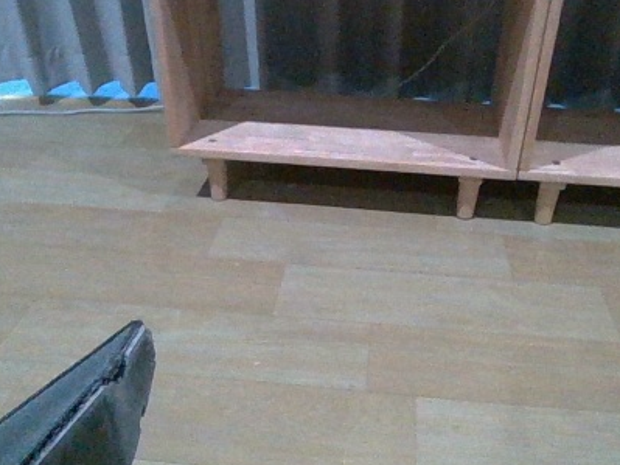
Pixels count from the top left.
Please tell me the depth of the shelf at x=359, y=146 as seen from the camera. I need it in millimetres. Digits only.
1109

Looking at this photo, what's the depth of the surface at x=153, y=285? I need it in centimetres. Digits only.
95.7

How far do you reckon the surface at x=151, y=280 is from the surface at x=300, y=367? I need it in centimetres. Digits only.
29.5

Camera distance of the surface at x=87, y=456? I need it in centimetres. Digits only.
8.2

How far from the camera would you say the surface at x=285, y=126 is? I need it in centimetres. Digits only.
118.4

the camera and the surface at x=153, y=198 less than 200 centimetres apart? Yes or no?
yes

